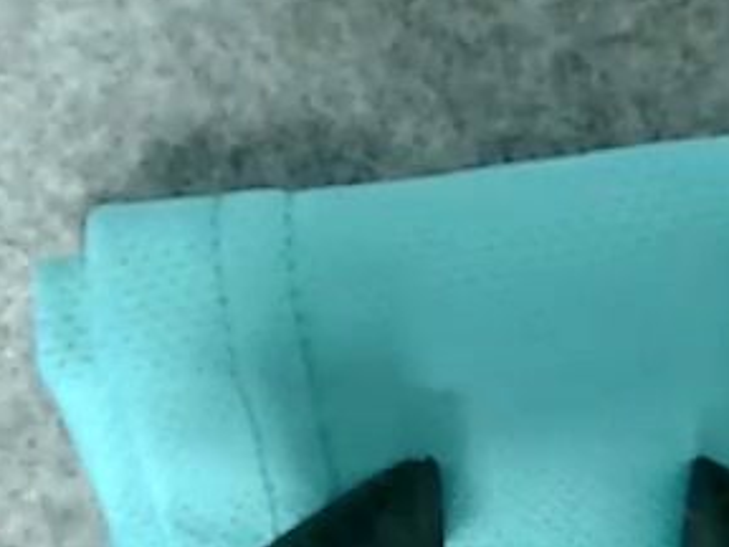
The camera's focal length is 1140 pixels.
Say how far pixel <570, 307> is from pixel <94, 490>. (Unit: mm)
54
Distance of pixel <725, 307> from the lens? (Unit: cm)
11.3
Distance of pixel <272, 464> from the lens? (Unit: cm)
12.1
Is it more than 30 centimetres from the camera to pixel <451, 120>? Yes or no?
No.
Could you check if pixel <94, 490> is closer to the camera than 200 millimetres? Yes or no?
Yes.
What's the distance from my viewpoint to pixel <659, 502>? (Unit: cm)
11.9
